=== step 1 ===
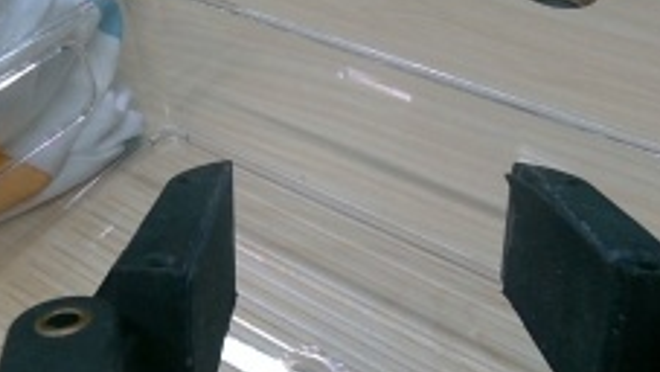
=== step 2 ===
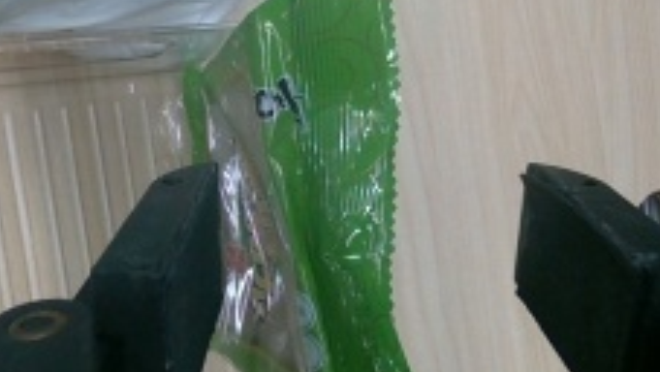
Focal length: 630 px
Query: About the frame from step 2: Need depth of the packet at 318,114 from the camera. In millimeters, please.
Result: 138 mm
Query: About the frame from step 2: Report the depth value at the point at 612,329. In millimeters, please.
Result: 78 mm
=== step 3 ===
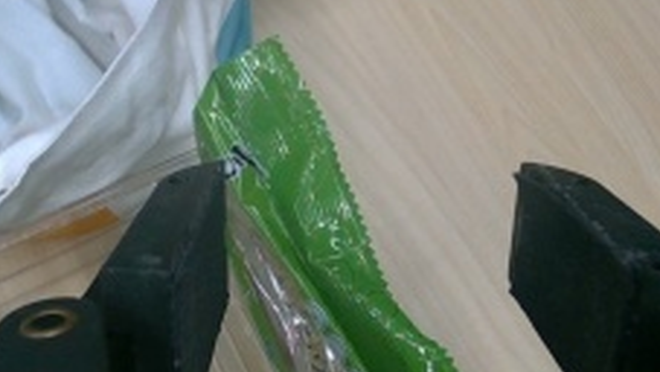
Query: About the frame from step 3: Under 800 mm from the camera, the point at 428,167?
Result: Yes
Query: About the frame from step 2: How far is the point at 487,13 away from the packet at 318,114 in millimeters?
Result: 211 mm
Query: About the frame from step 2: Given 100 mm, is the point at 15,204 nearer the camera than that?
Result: No
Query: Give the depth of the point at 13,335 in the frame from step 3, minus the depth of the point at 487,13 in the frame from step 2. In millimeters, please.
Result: -255 mm
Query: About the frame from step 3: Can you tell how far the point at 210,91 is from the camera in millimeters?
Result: 176 mm
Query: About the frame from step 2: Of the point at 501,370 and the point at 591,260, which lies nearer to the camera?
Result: The point at 591,260
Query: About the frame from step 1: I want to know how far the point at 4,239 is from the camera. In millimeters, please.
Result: 249 mm
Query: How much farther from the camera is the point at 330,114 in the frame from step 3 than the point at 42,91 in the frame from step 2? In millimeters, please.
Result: 88 mm
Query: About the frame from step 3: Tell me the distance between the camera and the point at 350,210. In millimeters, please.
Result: 166 mm
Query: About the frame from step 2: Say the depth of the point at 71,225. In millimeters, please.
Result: 251 mm
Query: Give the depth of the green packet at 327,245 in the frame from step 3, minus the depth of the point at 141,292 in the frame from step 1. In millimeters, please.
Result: 91 mm
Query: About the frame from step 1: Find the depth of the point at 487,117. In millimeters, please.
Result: 308 mm
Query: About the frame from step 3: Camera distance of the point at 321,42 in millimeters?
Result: 347 mm
